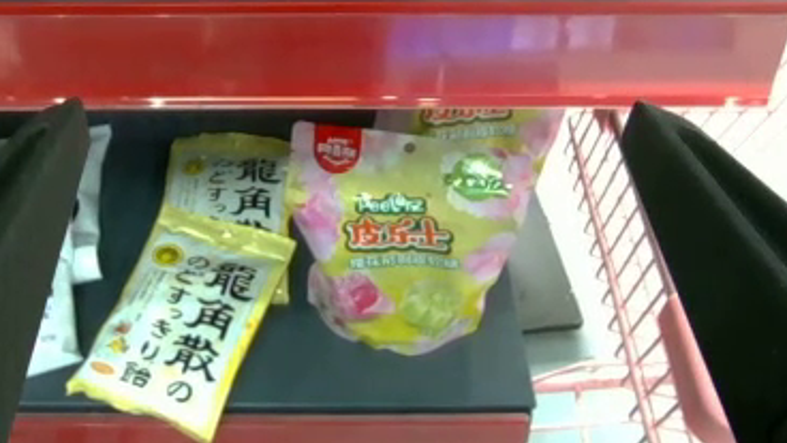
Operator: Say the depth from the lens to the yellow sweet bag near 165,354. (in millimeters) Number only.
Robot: 578
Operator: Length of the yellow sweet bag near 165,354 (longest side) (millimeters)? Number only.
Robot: 181
